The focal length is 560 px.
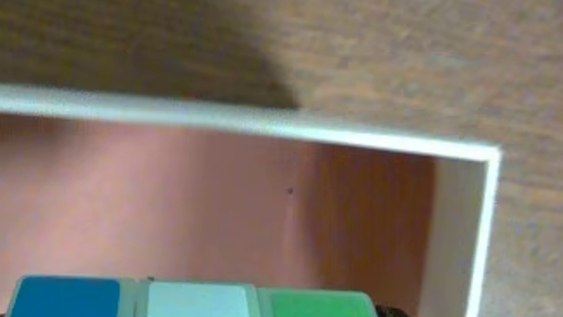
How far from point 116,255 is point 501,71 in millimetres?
144

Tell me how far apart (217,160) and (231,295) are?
0.096 metres

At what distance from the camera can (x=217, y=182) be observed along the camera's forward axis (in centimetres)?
18.1

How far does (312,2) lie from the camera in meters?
0.184

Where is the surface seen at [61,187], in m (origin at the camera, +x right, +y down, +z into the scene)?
(-0.068, 0.009, 0.166)

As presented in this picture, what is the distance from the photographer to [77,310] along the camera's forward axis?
0.078m

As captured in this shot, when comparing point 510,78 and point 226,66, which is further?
point 510,78

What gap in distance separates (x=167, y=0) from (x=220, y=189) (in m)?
0.062

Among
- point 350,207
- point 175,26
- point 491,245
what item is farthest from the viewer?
point 491,245

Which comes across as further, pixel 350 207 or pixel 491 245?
pixel 491 245

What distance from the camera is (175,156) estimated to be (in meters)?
0.175

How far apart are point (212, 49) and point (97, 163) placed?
51 mm

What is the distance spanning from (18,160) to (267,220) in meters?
0.082

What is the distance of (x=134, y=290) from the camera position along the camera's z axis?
8.3 cm

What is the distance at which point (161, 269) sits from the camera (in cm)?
17.9

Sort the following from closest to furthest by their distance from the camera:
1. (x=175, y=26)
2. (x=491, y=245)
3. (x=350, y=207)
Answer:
1. (x=175, y=26)
2. (x=350, y=207)
3. (x=491, y=245)

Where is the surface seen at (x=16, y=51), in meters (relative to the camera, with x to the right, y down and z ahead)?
(-0.079, -0.032, 0.157)

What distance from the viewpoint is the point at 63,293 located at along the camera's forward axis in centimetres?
8.0

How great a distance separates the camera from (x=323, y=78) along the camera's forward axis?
0.189 m

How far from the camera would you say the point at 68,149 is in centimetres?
16.5

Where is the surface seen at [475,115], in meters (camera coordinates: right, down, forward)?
(0.065, -0.015, 0.207)

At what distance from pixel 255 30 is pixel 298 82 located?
0.072ft
